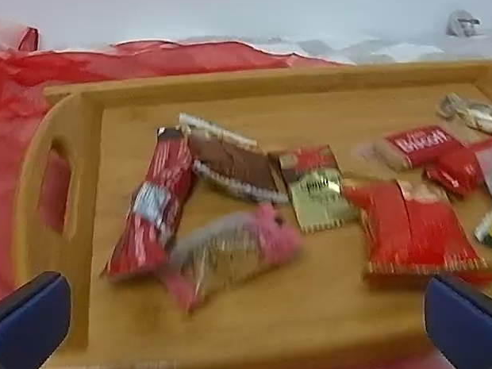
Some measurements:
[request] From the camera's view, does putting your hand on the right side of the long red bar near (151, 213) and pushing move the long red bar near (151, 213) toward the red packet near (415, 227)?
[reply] No
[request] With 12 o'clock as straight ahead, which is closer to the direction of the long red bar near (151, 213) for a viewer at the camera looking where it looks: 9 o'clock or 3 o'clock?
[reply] 9 o'clock
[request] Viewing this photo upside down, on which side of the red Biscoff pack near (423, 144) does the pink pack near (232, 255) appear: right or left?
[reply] Right
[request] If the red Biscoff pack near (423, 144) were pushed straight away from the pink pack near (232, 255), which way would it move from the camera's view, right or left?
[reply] Right
